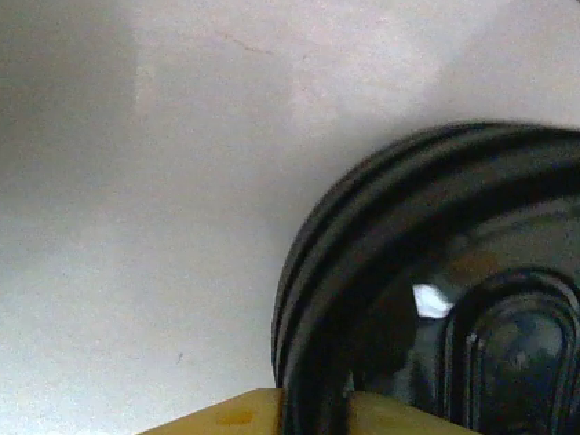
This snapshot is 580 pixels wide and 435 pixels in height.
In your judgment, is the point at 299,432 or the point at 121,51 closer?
the point at 299,432

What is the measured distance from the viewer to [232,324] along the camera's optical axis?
0.440ft

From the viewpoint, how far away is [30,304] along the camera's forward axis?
0.418 feet

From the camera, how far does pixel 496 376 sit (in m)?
0.114

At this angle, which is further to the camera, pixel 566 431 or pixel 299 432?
pixel 566 431

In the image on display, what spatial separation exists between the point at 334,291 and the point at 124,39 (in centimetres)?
7.3

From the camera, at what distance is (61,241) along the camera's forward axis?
125 mm

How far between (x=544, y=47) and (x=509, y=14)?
12 millimetres

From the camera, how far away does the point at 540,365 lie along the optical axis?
0.114 m

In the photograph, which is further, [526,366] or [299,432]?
[526,366]

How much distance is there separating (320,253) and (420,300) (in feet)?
0.075

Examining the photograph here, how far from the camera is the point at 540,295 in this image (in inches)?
4.31

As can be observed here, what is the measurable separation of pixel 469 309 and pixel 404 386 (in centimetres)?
2.1

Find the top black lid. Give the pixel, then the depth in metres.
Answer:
(517, 333), 0.112 metres

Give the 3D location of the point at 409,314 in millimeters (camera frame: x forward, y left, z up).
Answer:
(109, -24, -20)

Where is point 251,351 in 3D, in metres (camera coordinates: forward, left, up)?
(0.136, 0.010, -0.034)

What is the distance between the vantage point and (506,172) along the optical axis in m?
0.086

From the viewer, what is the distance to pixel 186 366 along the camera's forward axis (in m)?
0.135
